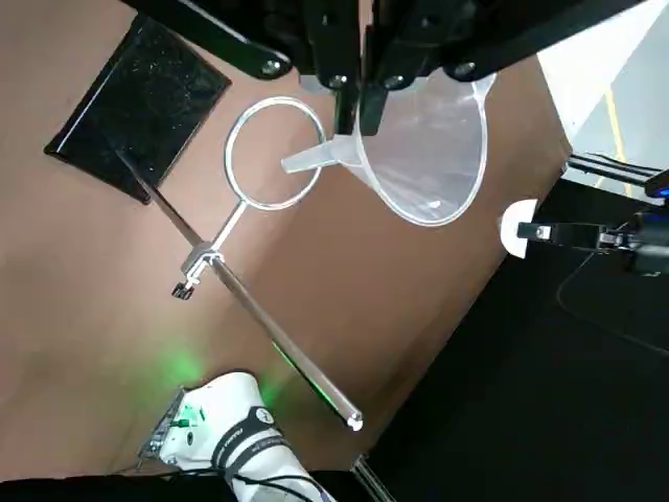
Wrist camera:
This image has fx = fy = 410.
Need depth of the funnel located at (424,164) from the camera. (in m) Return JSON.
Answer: {"answer_m": 0.219}
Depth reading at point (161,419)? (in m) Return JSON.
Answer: {"answer_m": 0.744}
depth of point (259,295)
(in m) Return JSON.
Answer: {"answer_m": 0.757}
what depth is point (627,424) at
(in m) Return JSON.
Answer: {"answer_m": 0.923}
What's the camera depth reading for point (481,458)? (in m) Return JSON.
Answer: {"answer_m": 1.070}
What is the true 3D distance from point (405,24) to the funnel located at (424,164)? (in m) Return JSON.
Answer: {"answer_m": 0.140}
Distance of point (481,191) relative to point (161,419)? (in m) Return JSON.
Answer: {"answer_m": 0.888}
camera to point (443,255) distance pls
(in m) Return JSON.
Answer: {"answer_m": 1.059}
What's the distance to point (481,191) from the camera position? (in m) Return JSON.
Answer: {"answer_m": 1.041}
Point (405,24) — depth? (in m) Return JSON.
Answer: {"answer_m": 0.083}
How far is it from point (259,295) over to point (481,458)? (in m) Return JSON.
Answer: {"answer_m": 0.778}
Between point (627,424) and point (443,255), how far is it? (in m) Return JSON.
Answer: {"answer_m": 0.562}
